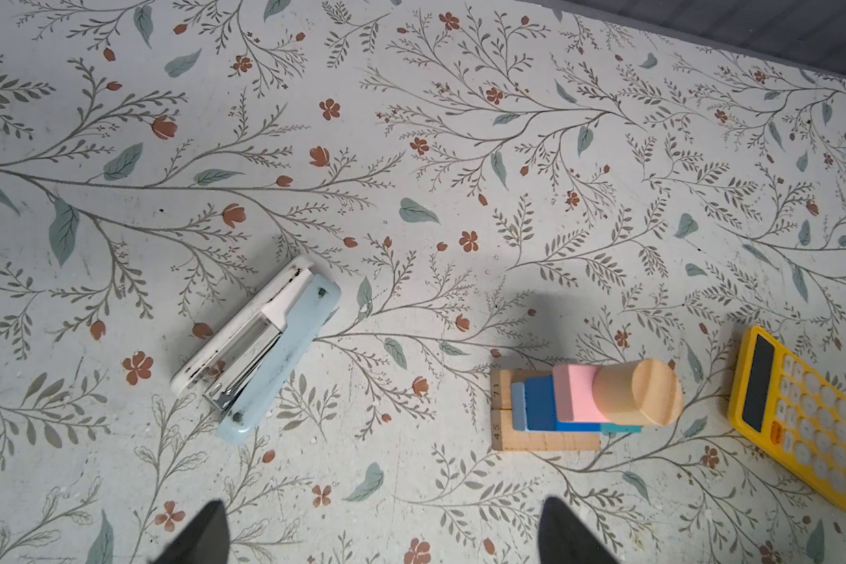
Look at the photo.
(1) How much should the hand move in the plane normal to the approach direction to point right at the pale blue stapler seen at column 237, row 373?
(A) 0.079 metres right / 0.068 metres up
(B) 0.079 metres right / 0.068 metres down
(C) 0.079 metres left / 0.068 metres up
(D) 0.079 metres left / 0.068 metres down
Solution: (D)
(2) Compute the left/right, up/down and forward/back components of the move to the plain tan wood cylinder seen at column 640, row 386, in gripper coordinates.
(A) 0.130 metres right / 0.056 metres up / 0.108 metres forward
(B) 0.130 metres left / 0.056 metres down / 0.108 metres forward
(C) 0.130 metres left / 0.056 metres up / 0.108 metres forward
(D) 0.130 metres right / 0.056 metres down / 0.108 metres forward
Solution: (D)
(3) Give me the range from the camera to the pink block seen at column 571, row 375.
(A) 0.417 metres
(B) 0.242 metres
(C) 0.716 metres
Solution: (B)
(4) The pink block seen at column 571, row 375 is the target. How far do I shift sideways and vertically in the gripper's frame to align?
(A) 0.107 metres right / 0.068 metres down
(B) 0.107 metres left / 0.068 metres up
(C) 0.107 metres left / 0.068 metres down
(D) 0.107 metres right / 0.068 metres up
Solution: (A)
